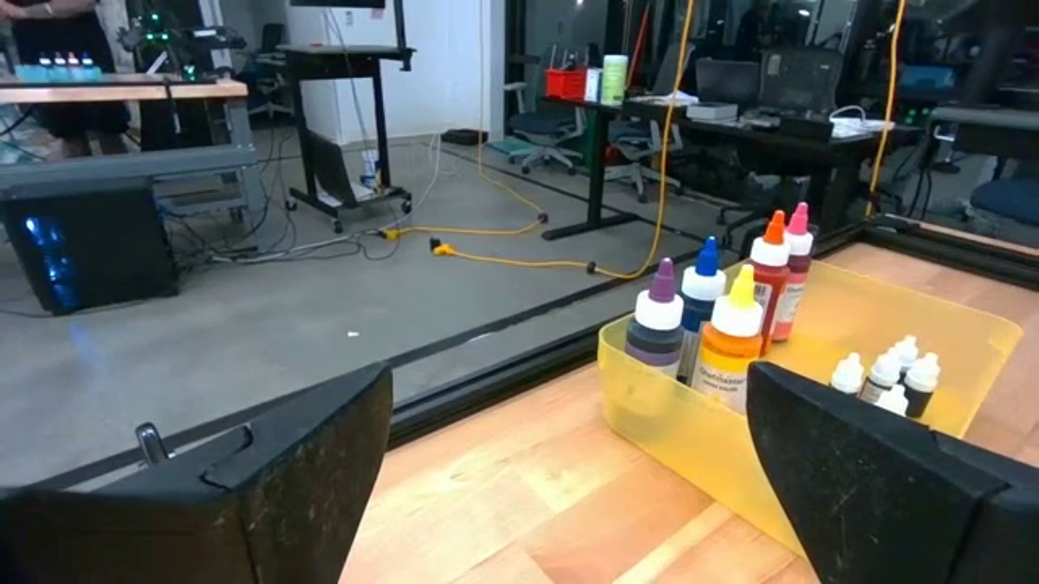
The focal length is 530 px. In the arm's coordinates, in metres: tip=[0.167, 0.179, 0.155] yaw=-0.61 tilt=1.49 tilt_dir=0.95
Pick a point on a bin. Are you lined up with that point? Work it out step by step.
Bin: pixel (690, 435)
Spot straight below the gripper: below the image
Offset right in the image ≈ 0.092 m
Offset up in the image ≈ 0.148 m
Image right, in the arm's axes = (cos(yaw), sin(yaw)) = (cos(-0.61), sin(-0.61)) = (0.820, -0.573)
Image up, in the arm's axes = (-sin(yaw), cos(yaw)) = (0.573, 0.820)
Move = offset right × image right + offset up × image up = 0.092 × (0.820, -0.573) + 0.148 × (0.573, 0.820) = (0.160, 0.069) m
Target = tip + move = (0.167, 0.179) + (0.160, 0.069) = (0.327, 0.248) m
Distance to move = √(0.160² + 0.069²) = 0.174 m
Lined up (within 0.02 m)? 0.174 ≥ 0.02, so no
